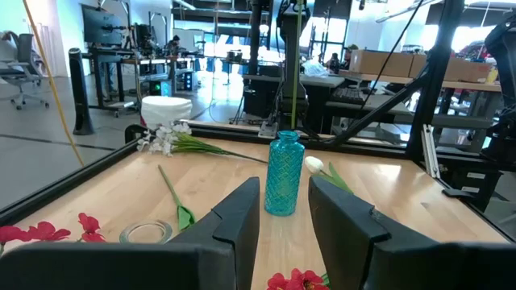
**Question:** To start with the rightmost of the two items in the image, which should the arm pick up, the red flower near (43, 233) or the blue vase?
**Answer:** the blue vase

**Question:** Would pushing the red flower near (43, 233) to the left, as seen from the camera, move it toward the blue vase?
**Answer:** no

